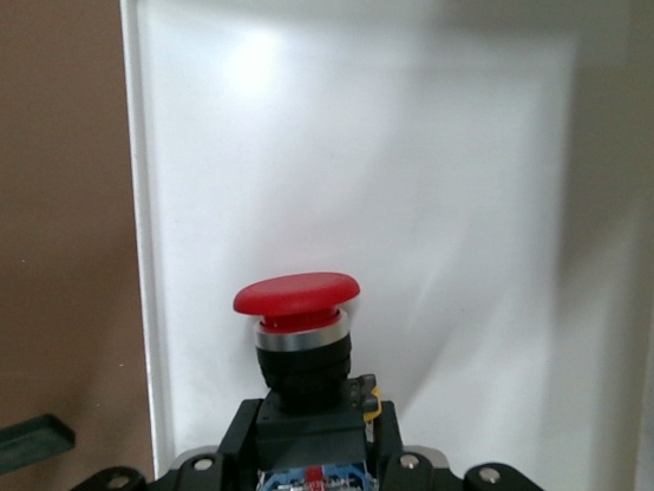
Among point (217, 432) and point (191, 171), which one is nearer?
point (191, 171)

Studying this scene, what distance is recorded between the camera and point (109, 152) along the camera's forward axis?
0.306 m

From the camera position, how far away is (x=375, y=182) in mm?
153

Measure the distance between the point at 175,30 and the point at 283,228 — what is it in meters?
0.074

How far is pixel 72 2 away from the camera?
29.2 cm

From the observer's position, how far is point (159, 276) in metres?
0.156

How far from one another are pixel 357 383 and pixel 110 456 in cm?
28.0

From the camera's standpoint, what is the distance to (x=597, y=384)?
0.181m

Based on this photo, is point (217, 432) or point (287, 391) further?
point (217, 432)

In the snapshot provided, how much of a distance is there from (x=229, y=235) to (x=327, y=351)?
5.3cm

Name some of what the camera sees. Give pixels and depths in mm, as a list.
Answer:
- red button [296,327]: 133 mm

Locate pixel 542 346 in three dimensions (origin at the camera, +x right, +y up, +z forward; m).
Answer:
(0.086, -0.040, 0.177)

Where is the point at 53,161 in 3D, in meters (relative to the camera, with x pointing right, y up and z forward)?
(-0.178, 0.055, 0.306)

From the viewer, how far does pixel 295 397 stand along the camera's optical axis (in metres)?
0.133

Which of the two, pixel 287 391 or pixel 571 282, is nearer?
pixel 287 391

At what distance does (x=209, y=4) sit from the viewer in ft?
0.504

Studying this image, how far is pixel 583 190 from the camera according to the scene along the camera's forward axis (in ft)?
0.548

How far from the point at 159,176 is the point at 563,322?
0.522 ft
